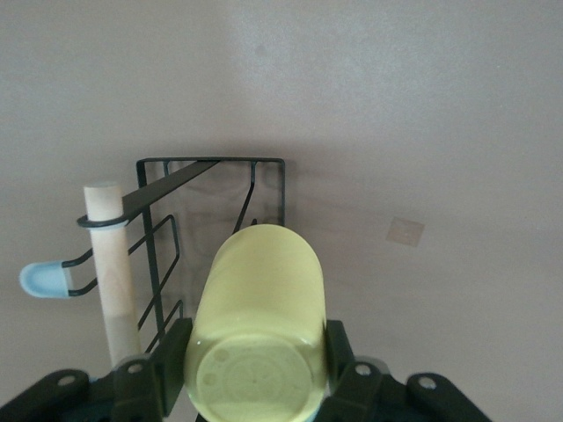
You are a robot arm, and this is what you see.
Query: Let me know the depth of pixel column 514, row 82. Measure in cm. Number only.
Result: 26.9
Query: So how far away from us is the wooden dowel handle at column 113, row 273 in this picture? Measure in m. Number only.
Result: 0.142
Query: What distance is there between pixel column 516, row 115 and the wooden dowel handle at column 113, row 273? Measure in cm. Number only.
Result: 31.3
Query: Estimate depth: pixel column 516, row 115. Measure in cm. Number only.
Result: 27.6
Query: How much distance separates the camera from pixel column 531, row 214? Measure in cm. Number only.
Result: 29.7
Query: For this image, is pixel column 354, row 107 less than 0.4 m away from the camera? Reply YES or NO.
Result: YES.
